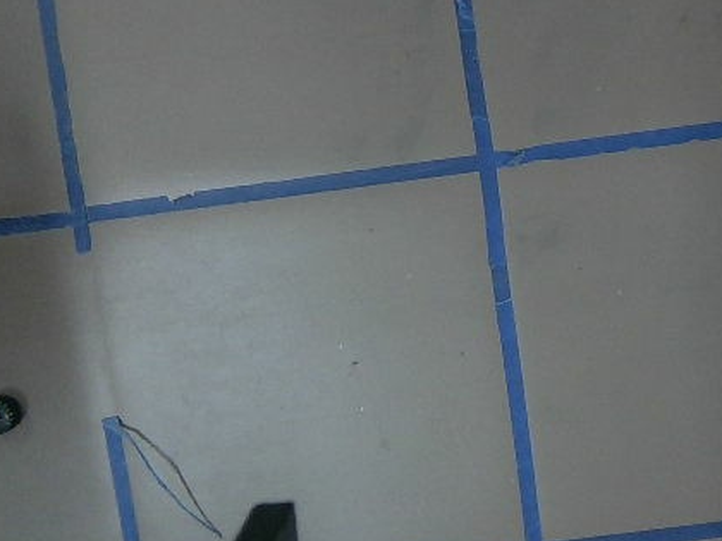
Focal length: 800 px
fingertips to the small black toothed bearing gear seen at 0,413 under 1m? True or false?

true

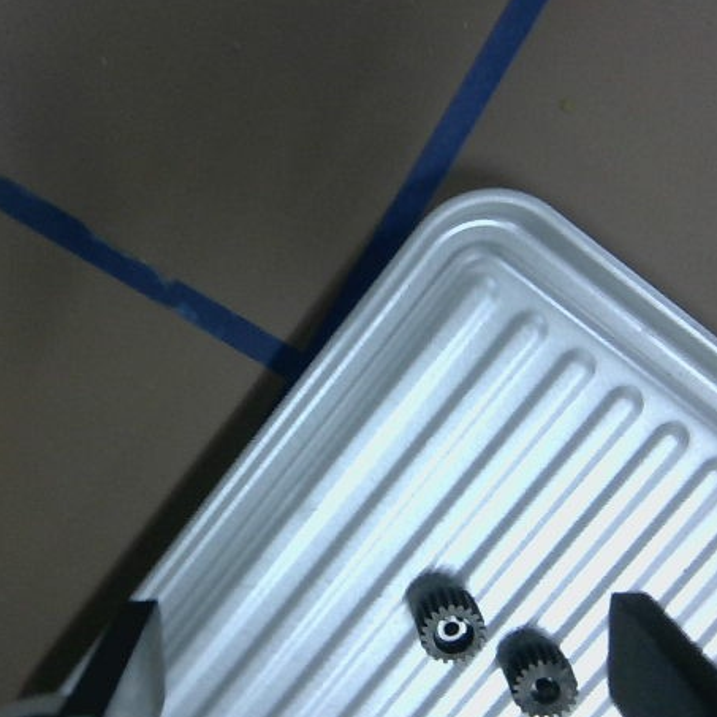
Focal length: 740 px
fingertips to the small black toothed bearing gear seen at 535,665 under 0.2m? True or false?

true

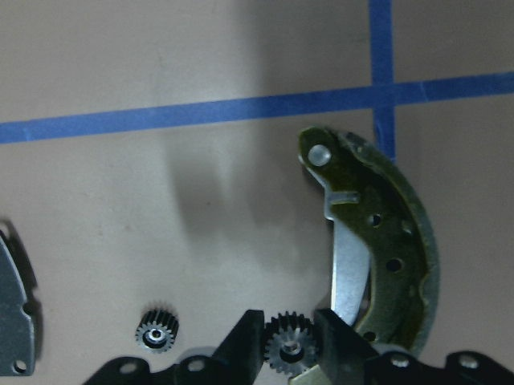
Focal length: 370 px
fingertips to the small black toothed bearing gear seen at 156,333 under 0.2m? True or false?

true

